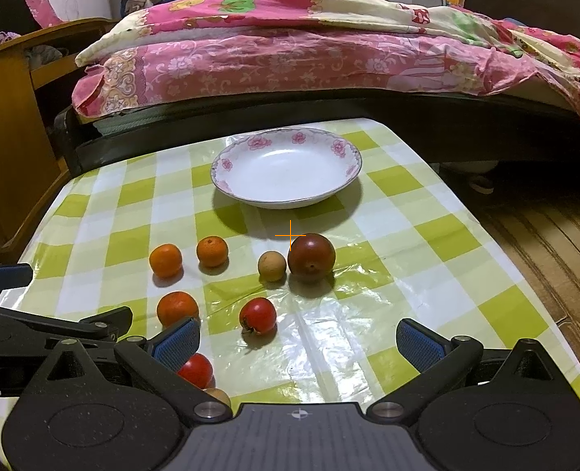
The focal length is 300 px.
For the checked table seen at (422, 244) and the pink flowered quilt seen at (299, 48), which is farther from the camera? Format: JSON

{"answer": "pink flowered quilt"}

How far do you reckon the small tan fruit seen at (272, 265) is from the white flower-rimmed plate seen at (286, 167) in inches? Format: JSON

{"answer_in": 7.1}

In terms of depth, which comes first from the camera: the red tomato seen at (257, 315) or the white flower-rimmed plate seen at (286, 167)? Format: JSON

{"answer": "red tomato"}

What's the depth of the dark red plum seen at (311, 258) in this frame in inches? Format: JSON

{"answer_in": 9.6}

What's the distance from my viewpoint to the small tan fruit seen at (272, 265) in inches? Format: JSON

{"answer_in": 10.2}

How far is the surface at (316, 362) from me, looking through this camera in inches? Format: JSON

{"answer_in": 8.2}

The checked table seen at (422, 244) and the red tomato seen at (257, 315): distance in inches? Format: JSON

{"answer_in": 7.0}

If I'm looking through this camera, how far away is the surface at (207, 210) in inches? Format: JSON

{"answer_in": 13.9}

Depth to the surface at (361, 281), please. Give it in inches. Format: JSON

{"answer_in": 10.3}

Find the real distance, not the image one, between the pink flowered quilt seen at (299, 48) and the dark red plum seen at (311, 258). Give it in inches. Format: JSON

{"answer_in": 14.6}

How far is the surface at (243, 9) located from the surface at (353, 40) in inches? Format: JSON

{"answer_in": 8.6}

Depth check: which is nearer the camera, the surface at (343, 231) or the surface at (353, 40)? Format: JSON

{"answer": "surface at (343, 231)"}

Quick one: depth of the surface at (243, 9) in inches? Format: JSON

{"answer_in": 17.9}

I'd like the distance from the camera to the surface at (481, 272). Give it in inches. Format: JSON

{"answer_in": 9.8}

